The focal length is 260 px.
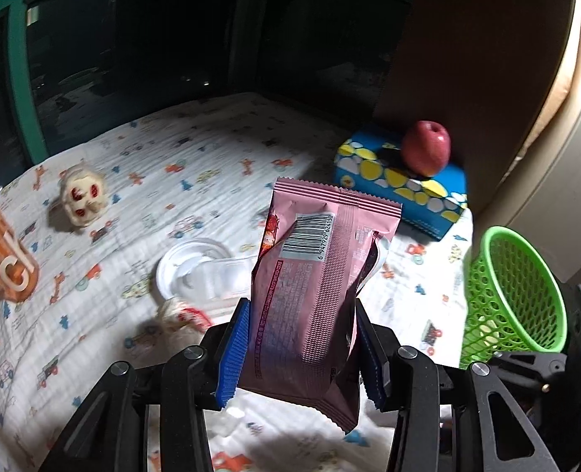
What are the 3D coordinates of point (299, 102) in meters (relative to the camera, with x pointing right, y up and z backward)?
(0.026, 0.395, -0.690)

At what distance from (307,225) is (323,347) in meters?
0.06

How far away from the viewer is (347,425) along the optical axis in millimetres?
81

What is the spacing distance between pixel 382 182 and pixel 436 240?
14.1 centimetres

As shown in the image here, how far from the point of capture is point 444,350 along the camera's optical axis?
0.26 meters

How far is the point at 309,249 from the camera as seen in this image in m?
0.12

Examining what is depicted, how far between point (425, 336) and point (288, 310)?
25.8 cm

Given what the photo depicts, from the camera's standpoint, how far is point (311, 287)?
0.11 meters

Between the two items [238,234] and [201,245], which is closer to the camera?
[201,245]

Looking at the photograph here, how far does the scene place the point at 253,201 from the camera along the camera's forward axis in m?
0.40

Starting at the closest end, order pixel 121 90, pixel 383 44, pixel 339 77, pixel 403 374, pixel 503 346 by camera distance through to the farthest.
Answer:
pixel 403 374 → pixel 503 346 → pixel 121 90 → pixel 383 44 → pixel 339 77

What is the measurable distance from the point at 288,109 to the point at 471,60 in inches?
19.76

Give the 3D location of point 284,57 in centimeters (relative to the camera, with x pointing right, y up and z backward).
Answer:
(-2.0, 52.3, -62.4)

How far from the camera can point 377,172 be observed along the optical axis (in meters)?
0.37

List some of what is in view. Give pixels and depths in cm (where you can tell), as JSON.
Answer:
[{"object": "small plush toy", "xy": [84, 198], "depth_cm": 27.6}, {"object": "blue tissue box", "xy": [402, 184], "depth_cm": 36.1}, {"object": "pink snack wrapper", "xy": [314, 286], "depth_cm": 11.1}, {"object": "red apple", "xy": [425, 148], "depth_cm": 32.1}, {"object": "green mesh basket", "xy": [511, 294]}]

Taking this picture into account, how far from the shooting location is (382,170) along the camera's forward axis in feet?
1.20

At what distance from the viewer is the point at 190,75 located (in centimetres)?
55.9

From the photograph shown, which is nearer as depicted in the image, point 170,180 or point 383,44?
point 170,180
